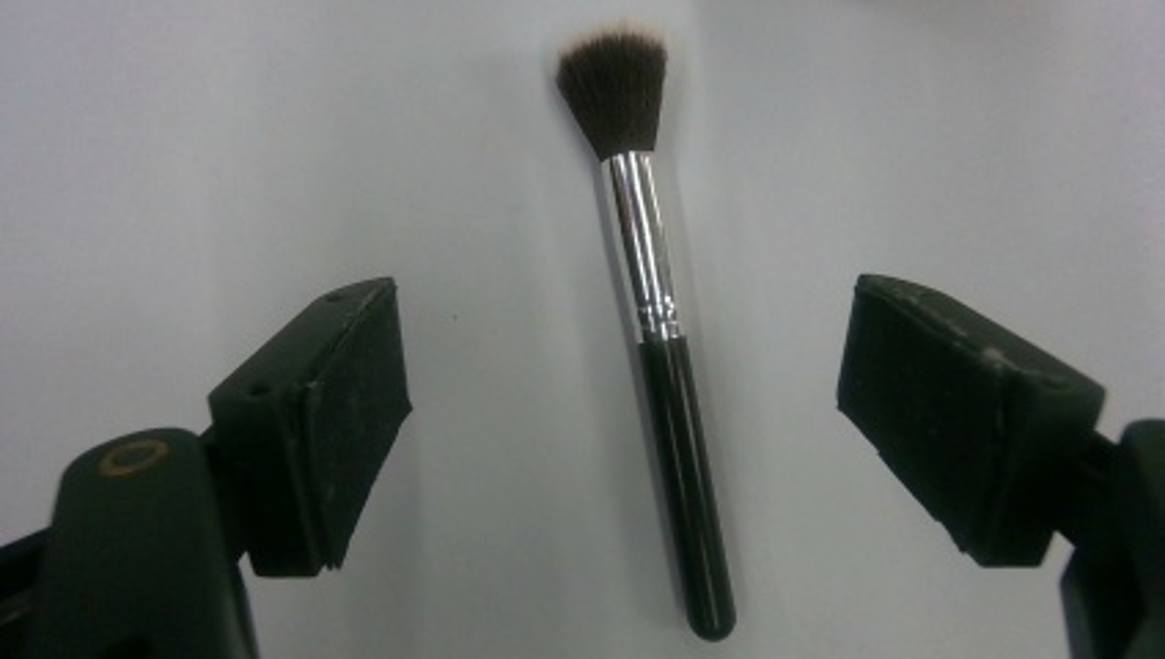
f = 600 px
1. Let's figure out how wide the silver ferrule at <627, 185> is. Roughly is fine.
1 cm
2. Measure the silver ferrule at <627, 185> for me, longest side. Roughly is fine.
5 cm
3. Estimate the camera's range to the silver ferrule at <627, 185>. Roughly is fine.
15 cm
